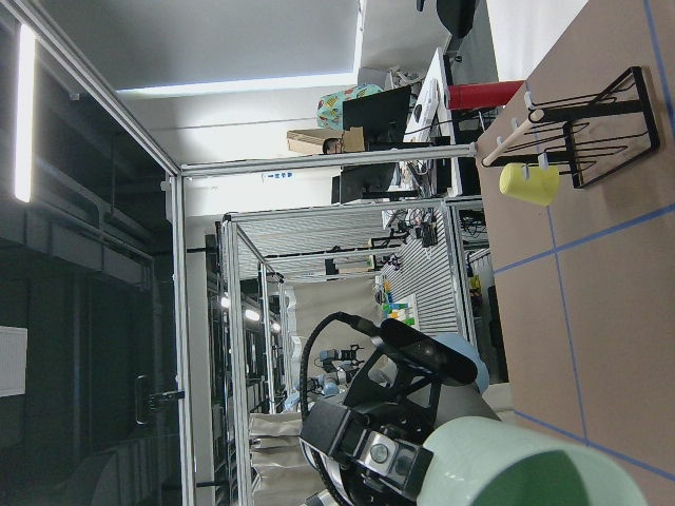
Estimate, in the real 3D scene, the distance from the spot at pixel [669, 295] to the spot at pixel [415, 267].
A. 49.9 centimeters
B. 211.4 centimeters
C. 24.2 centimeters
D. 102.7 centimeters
B
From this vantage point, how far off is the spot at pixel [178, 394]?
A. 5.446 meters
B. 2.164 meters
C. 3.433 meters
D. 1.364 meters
D
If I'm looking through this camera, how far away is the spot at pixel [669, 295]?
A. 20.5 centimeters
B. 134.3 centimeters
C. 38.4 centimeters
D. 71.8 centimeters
D
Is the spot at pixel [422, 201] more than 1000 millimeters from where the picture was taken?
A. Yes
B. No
A
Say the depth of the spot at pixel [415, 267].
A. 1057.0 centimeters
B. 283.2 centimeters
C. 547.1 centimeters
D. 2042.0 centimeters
B
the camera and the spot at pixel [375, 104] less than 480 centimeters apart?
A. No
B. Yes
B
